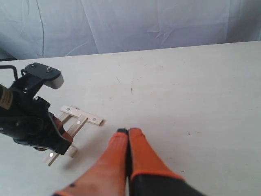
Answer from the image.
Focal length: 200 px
Query: Is the sticks at pixel (78,123) nearer the camera than point (149,95) is? True or false?
Result: true
Query: Could you estimate how far point (180,172) is from the camera, in cm? Leave out the unit.
Result: 35.4
Query: How much farther from the camera is point (253,57) than point (247,147), in cm? Leave out the unit.
Result: 18.3
Query: depth from camera for point (38,18)
Answer in cm. Leave out the unit.
Result: 74.1
Query: What's the length of the vector from the sticks at pixel (78,123) to point (48,69), in cm? Leave out the unit.
Result: 14.9
